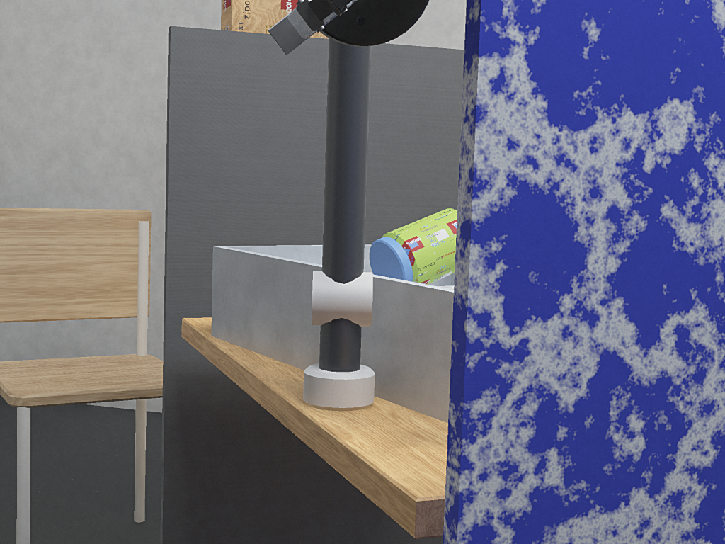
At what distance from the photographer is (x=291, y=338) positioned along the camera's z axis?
119.4cm

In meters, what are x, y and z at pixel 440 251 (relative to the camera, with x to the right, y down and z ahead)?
(0.100, -0.026, 1.322)

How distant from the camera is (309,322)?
45.60 inches

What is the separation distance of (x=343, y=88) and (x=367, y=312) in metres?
0.210

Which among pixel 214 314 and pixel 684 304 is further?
pixel 214 314

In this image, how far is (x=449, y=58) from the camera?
1.729m

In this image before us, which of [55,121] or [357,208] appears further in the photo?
[55,121]

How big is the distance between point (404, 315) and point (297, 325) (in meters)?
0.215

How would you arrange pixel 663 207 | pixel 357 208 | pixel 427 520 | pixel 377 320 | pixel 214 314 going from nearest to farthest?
pixel 663 207
pixel 427 520
pixel 357 208
pixel 377 320
pixel 214 314

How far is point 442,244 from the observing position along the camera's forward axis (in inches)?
52.18

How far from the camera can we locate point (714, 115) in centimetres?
67.2

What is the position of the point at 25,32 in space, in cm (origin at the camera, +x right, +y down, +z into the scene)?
(-133.9, -95.1, 411.9)

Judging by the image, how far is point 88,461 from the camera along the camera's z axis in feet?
11.114

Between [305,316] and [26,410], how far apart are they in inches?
52.19

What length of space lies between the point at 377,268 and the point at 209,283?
1.251 ft

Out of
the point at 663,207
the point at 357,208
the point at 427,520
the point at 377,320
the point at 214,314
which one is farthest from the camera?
the point at 214,314

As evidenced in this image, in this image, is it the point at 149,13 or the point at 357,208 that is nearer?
the point at 357,208

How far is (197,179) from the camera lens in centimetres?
160.3

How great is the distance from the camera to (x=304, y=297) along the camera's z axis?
116.7 centimetres

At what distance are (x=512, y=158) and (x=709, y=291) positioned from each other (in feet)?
0.563

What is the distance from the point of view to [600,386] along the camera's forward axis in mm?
663

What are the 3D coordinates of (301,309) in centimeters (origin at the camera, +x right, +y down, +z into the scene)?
(-6.9, 4.2, 117.3)

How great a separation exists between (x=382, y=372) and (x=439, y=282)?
54.3 centimetres
